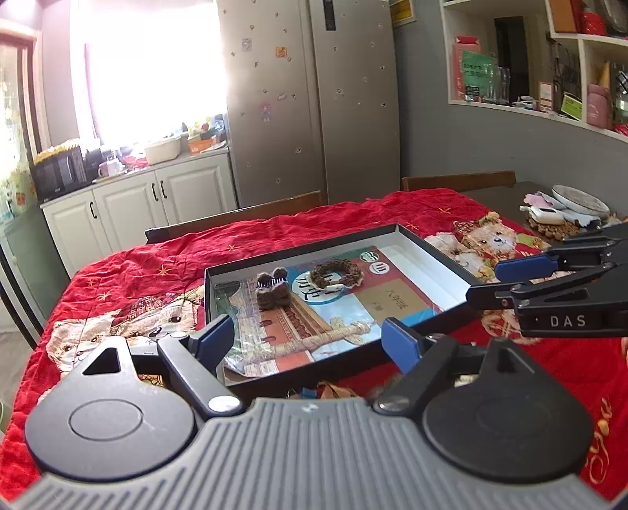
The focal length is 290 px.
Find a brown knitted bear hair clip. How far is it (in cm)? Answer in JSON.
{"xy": [273, 294], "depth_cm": 35.9}
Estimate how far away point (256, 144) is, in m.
1.313
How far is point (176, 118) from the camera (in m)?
1.793
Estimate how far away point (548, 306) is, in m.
0.113
